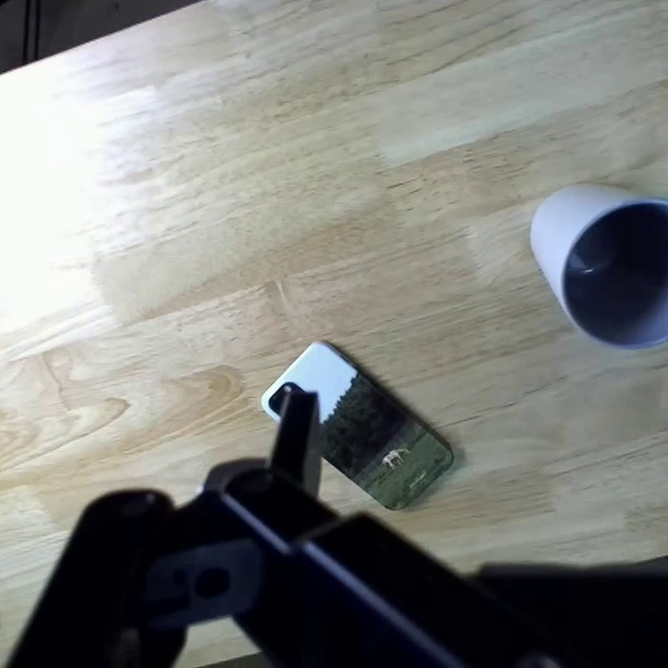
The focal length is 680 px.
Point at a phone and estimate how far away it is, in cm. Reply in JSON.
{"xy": [384, 445], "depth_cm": 53.4}
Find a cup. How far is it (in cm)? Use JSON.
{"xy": [570, 223], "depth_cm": 38.1}
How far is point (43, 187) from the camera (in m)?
0.483
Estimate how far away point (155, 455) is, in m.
0.552
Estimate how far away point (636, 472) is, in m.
0.547
